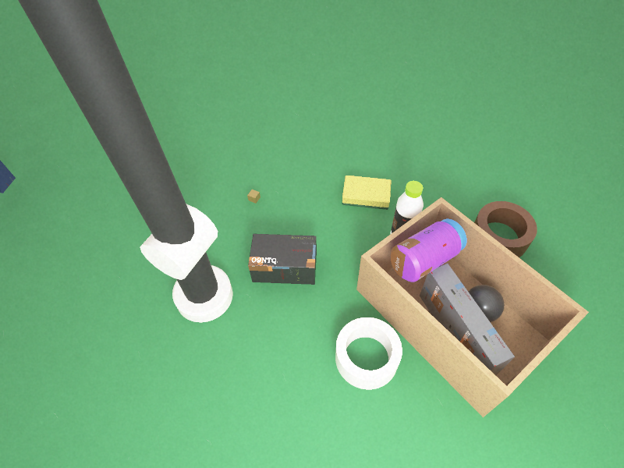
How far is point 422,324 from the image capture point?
726mm

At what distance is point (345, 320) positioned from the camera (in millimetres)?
833

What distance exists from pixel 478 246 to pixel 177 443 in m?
0.602

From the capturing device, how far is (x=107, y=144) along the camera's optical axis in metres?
0.511

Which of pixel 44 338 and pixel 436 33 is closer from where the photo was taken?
pixel 44 338

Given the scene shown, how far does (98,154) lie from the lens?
108.6 centimetres

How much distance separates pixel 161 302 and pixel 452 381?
1.763 ft

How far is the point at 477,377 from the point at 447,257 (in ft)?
0.639

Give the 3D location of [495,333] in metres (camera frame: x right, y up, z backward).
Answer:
(0.286, -0.155, -0.713)

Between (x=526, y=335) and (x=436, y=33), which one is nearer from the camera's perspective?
(x=526, y=335)

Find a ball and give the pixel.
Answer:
(488, 301)

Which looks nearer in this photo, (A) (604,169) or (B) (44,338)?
(B) (44,338)

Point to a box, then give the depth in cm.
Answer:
(464, 317), 72.8 cm

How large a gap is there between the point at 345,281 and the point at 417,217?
0.609ft

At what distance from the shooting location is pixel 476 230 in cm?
79.8

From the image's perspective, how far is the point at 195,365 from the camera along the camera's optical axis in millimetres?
788

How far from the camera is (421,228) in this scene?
0.852m

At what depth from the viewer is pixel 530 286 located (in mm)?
764

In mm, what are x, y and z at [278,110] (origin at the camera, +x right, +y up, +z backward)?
(-85, 316, -1169)
